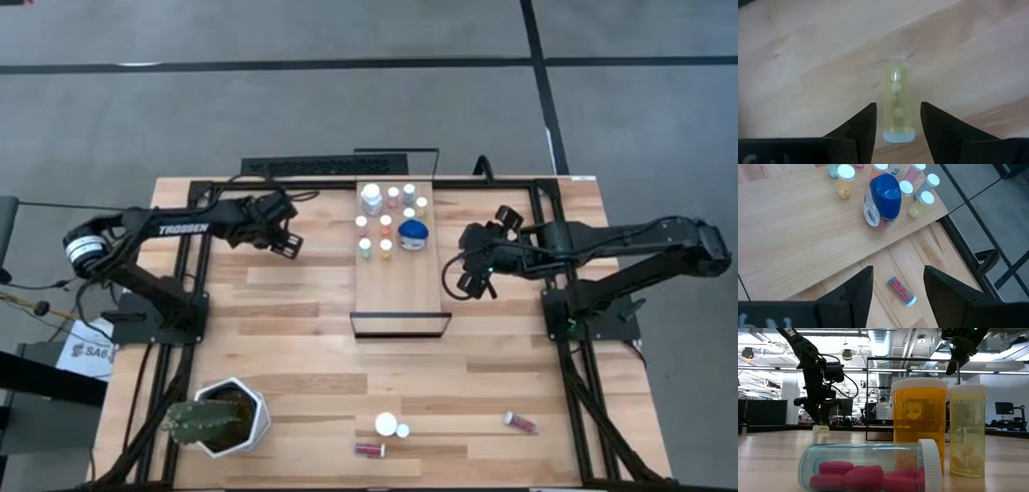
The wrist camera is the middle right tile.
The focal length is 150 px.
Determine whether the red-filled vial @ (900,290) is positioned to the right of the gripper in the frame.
Yes.
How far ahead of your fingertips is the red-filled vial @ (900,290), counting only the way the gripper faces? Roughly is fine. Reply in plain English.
Roughly 15 centimeters ahead of the tips.
